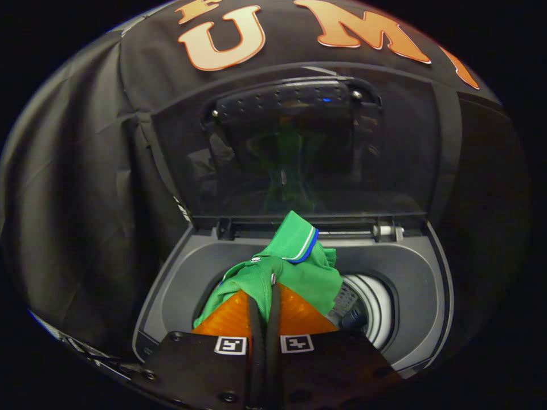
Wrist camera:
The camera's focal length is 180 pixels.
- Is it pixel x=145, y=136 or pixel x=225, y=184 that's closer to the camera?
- pixel x=225, y=184
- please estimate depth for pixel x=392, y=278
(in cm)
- 20.9 centimetres
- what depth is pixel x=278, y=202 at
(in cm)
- 25.1 centimetres
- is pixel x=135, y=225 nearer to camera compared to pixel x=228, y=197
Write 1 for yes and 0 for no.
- 0
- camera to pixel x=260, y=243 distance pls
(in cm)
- 26.3 centimetres
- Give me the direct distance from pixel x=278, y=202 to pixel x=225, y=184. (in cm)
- 7.9 centimetres
